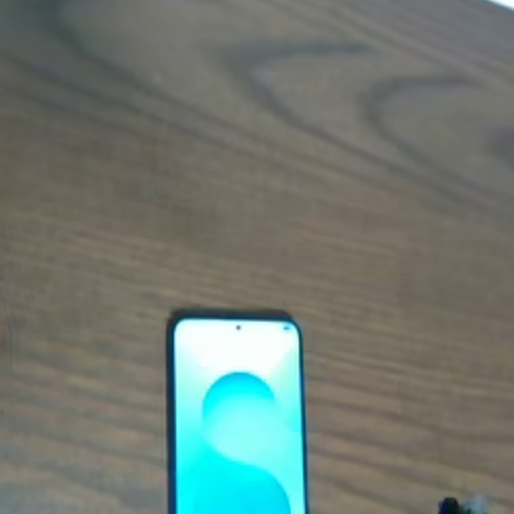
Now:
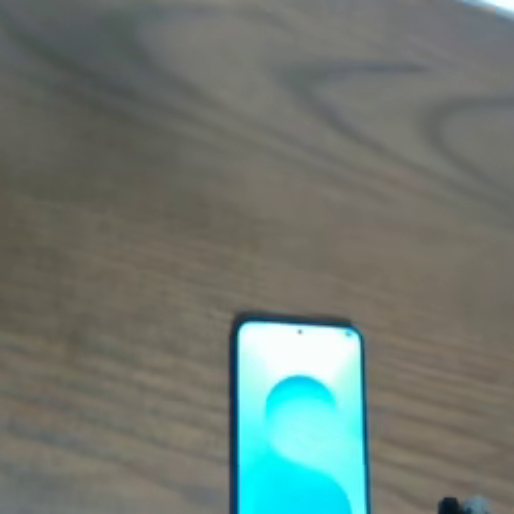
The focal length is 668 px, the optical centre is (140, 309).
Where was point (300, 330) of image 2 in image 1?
[238, 326]
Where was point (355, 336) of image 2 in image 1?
[293, 329]
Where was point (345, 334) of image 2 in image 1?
[283, 328]
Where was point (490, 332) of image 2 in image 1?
[427, 318]
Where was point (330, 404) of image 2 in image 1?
[269, 399]
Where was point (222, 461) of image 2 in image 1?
[159, 463]
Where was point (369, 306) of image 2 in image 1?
[306, 296]
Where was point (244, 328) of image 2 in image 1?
[181, 326]
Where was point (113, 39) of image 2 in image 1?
[38, 20]
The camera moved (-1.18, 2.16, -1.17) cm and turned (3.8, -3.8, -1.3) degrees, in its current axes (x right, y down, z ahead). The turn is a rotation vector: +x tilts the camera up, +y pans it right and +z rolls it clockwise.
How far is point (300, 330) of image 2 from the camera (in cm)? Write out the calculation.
In image 1: (238, 326)
Lens distortion: small
With the camera's turn undone = (238, 326) rotated by (-3.8, 3.8, 1.3) degrees = (283, 374)
Parallax in y = 374 - 330 = 44 px
Pixels from centre = 374 - 309 = 65 px
Depth = (focal length * move down - pixels from centre * move ahead) / parallax = (668 * 2.16 - 65 * (-1.17)) / 44 = (1442.88 - (-76.05)) / 44 = 1518.93 / 44 = 34.5 cm
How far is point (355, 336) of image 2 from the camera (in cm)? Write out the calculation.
In image 1: (293, 329)
Lens distortion: small
With the camera's turn undone = (293, 329) rotated by (-3.8, 3.8, 1.3) degrees = (340, 378)
Parallax in y = 378 - 336 = 42 px
Pixels from centre = 378 - 309 = 69 px
Depth = (focal length * move down - pixels from centre * move ahead) / parallax = (668 * 2.16 - 69 * (-1.17)) / 42 = (1442.88 - (-80.73)) / 42 = 1523.61 / 42 = 36.3 cm
